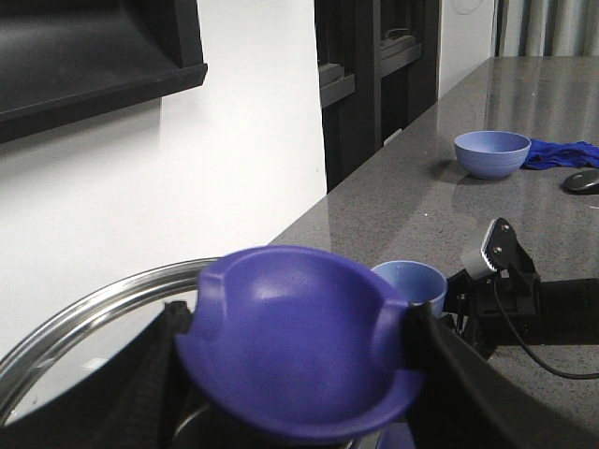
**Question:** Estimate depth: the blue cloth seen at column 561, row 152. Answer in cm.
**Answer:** 98.7cm.

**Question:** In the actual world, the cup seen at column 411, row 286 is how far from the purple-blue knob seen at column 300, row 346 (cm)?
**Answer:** 42.5cm.

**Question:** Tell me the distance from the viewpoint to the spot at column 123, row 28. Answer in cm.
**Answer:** 45.4cm.

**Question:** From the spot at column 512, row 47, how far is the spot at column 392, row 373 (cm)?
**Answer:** 258.8cm.

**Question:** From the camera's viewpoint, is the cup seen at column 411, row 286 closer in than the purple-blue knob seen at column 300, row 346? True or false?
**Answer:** False.

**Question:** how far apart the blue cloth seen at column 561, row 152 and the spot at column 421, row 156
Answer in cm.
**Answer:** 29.0cm.

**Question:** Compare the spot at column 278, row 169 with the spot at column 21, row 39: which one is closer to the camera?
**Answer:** The spot at column 21, row 39.

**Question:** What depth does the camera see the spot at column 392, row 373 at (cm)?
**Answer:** 10.5cm.

